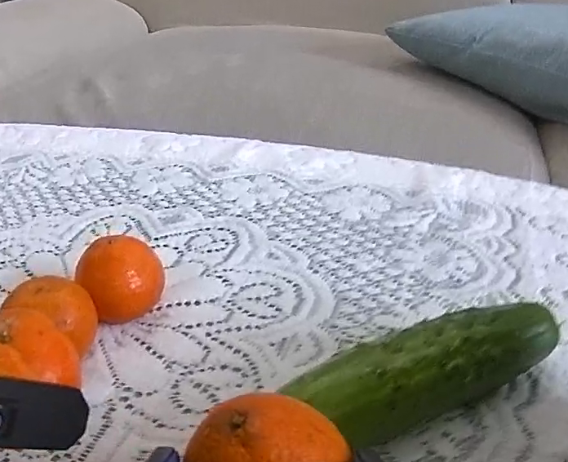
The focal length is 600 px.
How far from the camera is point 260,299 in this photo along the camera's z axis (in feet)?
1.069

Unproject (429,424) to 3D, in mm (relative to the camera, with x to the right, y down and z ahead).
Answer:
(62, 80, 244)

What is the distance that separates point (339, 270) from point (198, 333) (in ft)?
0.320

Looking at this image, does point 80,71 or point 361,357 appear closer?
point 361,357

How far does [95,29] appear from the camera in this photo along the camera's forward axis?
1096 mm

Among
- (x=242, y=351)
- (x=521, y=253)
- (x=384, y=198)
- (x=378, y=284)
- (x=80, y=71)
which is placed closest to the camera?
(x=242, y=351)

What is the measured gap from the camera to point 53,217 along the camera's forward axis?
1.352ft

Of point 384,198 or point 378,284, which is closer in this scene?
point 378,284

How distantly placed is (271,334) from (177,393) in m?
0.060

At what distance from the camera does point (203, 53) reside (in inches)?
32.72

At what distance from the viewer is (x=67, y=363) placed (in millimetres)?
167

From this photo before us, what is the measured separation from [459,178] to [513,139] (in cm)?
18.6

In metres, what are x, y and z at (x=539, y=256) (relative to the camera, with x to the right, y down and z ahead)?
(0.168, 0.013, 0.379)

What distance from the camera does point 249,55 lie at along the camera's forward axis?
795 mm

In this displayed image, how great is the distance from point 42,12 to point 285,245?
0.924 metres

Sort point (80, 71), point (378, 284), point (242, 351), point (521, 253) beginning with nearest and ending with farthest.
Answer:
1. point (242, 351)
2. point (378, 284)
3. point (521, 253)
4. point (80, 71)

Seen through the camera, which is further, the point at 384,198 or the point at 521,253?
the point at 384,198

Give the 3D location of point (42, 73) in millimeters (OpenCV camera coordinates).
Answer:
(-353, -242, 840)

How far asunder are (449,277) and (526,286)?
0.048 m

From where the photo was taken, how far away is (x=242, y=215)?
413mm

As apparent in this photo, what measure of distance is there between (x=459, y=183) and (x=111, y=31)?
0.885 m

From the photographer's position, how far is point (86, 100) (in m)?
0.695

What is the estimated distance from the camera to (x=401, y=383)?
0.220 meters
